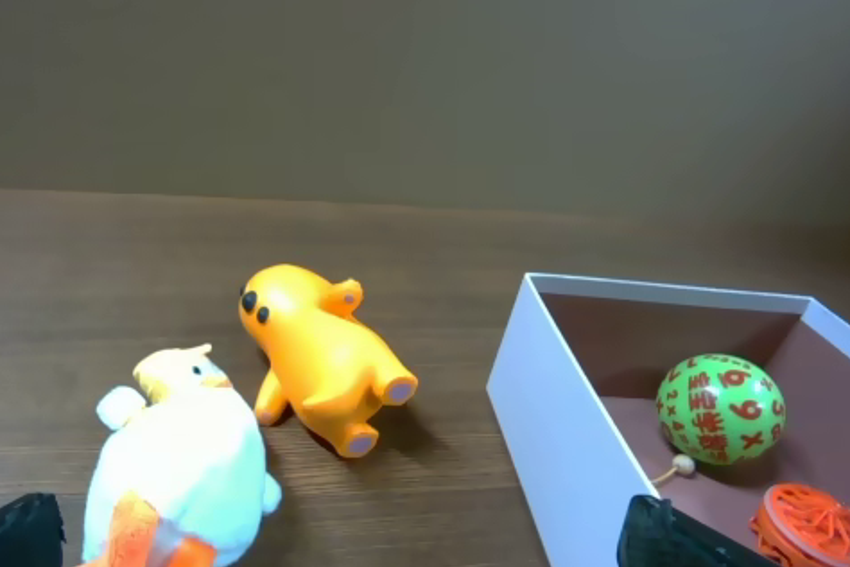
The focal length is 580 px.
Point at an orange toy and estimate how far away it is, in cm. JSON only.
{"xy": [336, 375], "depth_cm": 30.6}
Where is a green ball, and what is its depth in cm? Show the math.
Position in the image: (719, 395)
Edges: (720, 354), (720, 463)
Size in pixels = 463 - 354 = 109 px
Physical size: about 6.3 cm
Depth = focal length * physical size / size in pixels = 580 * 6.3 / 109 = 33.5 cm
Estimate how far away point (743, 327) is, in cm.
36.7
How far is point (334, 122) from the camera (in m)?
0.577
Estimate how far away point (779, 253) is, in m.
0.657
